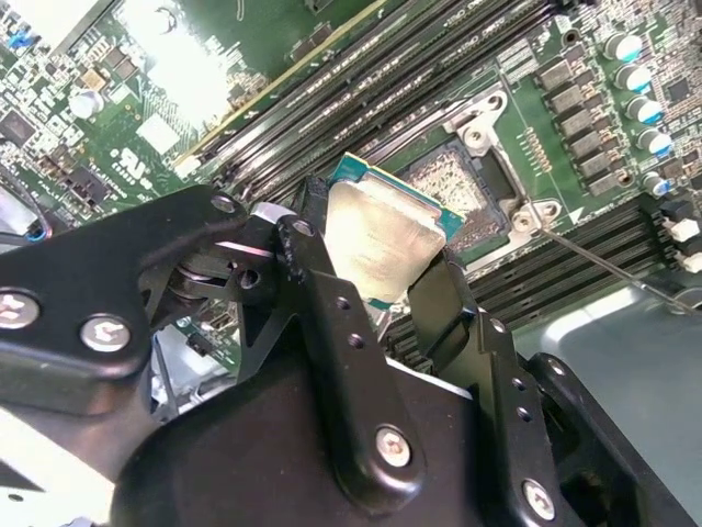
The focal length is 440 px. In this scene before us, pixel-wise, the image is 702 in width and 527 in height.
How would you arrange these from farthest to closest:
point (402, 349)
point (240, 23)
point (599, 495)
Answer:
point (402, 349)
point (240, 23)
point (599, 495)

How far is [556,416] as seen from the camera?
0.106 metres

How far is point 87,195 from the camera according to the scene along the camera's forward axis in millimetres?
189

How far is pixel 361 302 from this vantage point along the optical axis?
0.294ft

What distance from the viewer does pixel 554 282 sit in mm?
209

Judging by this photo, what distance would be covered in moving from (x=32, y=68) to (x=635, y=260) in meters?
0.265

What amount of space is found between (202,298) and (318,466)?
0.053 metres

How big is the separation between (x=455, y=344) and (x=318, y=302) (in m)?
0.055

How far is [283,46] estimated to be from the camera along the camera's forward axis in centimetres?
15.6

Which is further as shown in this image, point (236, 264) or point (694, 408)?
point (694, 408)

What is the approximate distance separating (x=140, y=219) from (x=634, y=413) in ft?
0.636

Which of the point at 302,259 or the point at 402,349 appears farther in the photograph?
the point at 402,349

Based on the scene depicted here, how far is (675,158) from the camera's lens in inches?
6.92

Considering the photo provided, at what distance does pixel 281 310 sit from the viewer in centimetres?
9.6

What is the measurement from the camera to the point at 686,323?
18.8 cm

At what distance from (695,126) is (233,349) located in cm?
23.7

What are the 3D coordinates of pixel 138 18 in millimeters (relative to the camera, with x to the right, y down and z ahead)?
(-74, -86, 151)

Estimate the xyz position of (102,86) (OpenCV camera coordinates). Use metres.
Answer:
(-0.093, -0.066, 0.163)

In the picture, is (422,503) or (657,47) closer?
(422,503)

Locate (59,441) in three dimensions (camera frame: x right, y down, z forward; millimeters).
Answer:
(-36, 22, 53)

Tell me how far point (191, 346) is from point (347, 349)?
18.4 centimetres

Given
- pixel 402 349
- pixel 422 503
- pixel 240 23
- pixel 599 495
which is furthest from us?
pixel 402 349

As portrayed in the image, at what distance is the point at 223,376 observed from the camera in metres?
0.276
